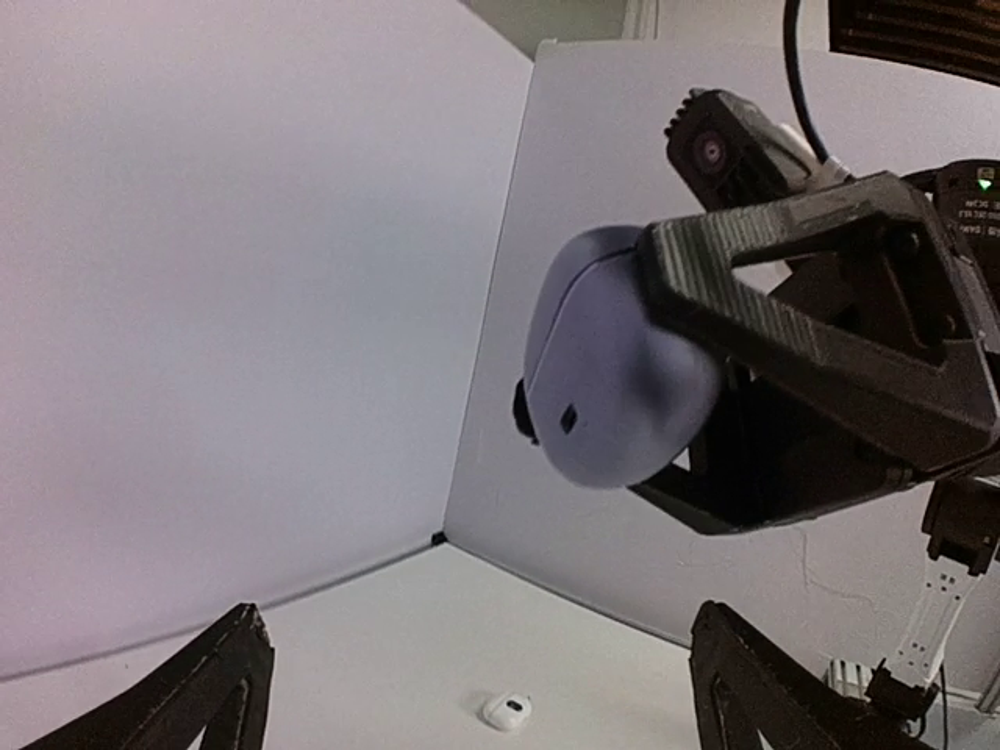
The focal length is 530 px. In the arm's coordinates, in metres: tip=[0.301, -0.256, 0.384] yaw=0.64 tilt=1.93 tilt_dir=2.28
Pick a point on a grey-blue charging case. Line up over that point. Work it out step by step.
Grey-blue charging case: pixel (610, 367)
Where the gripper would land: below the picture
Gap right in the picture ≈ 0.013 m
Gap up in the picture ≈ 0.004 m
Picture right, in the arm's axes = (cos(yaw), sin(yaw)) = (cos(0.64), sin(0.64)) = (0.802, 0.597)
Picture up, in the arm's axes = (-sin(yaw), cos(yaw)) = (-0.597, 0.802)
Move = gap right * picture right + gap up * picture up = 0.013 * (0.802, 0.597) + 0.004 * (-0.597, 0.802) = (0.008, 0.011) m
New position = tip + move = (0.301, -0.256) + (0.008, 0.011) = (0.309, -0.245) m
Distance to move = sqrt(0.008^2 + 0.011^2) = 0.014 m
Lined up before moving (within 0.02 m)? 0.014 < 0.02, so yes
